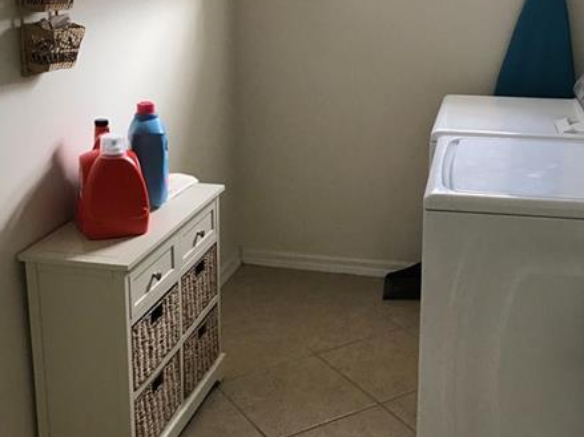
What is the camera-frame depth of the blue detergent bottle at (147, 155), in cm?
253.4
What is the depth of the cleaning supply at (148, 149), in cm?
253.4
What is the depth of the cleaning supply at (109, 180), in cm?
231.0
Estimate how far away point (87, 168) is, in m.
2.363
